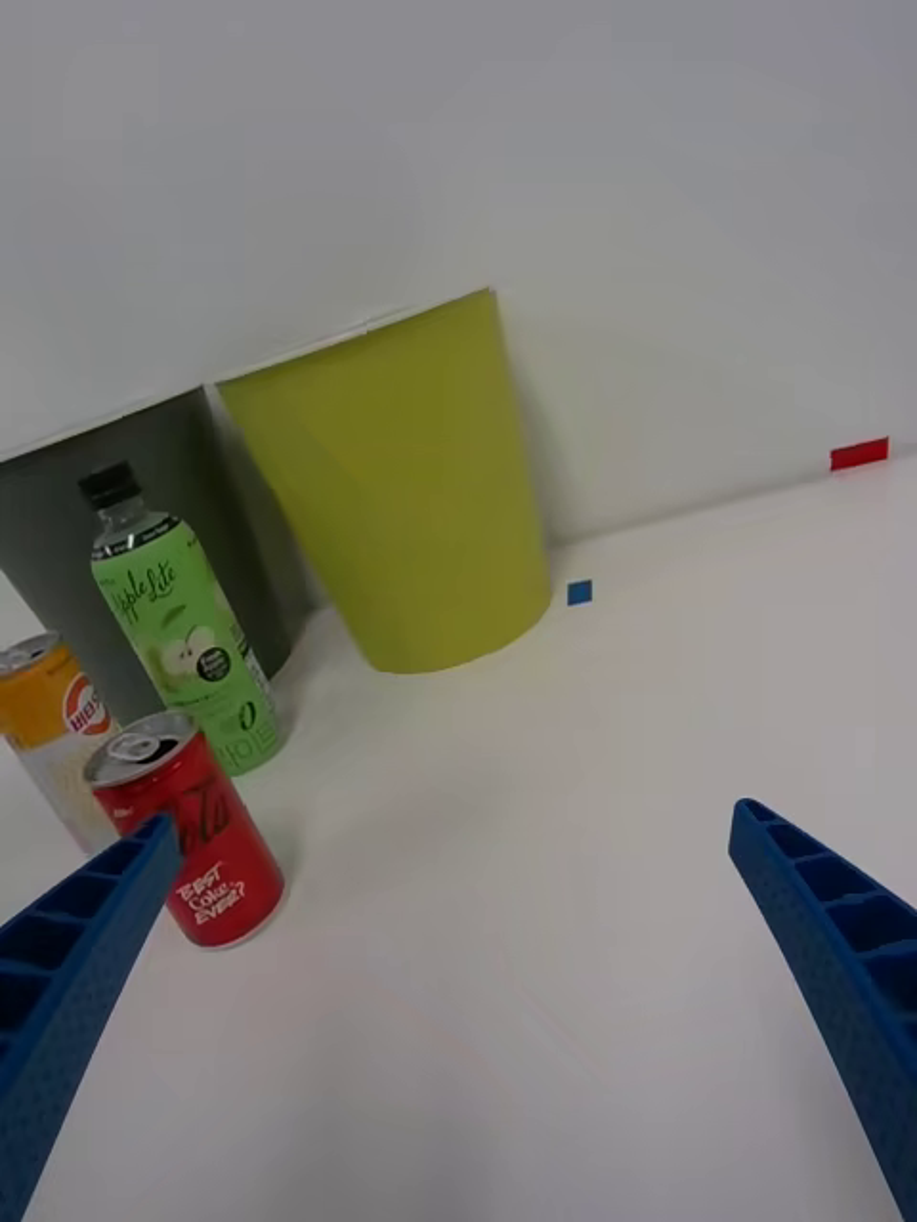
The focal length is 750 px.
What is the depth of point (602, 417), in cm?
61.6
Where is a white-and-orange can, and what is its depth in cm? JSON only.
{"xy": [46, 707], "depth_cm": 40.2}
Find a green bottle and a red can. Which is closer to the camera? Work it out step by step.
Green bottle: at (161, 587), depth ≈ 43.5 cm
Red can: at (228, 881), depth ≈ 33.4 cm
Compare the depths: 33.4 < 43.5
Answer: red can
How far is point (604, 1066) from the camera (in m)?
0.248
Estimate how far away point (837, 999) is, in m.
0.101
